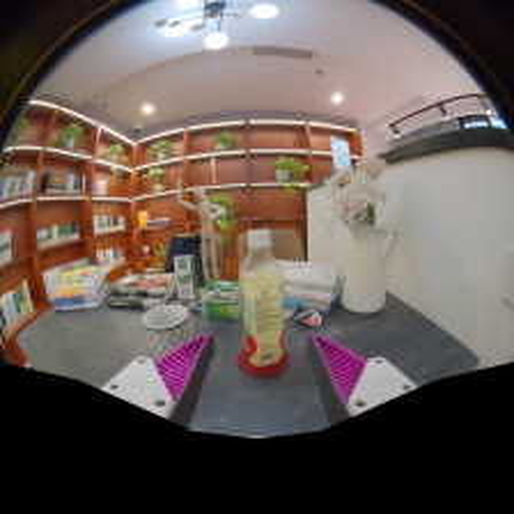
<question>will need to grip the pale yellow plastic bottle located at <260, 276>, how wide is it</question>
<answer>Roughly 5.2 cm</answer>
